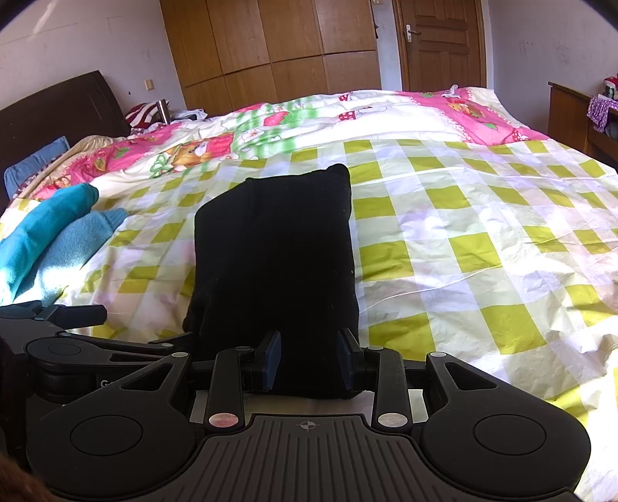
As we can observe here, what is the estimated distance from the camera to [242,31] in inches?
62.43

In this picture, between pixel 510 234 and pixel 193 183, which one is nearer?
pixel 510 234

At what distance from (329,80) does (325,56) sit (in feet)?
0.663

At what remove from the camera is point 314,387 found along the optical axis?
19.2cm

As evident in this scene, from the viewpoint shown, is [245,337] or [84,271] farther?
[84,271]

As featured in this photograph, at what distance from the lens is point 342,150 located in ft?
1.714

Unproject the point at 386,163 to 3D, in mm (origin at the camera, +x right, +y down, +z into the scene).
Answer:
(130, -177, 454)

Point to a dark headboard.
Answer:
(58,112)

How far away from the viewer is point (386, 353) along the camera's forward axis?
0.090 m

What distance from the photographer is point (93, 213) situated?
43.3 cm

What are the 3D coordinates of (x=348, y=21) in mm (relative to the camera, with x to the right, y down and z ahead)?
(281, -1768, 1488)

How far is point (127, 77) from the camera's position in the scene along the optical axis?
1302mm

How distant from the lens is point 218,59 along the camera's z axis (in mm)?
1747

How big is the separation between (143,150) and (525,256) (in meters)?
1.232

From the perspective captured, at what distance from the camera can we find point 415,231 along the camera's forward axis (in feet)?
1.055

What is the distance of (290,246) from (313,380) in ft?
0.382

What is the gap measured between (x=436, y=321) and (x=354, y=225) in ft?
0.551

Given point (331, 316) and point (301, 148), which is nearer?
point (331, 316)
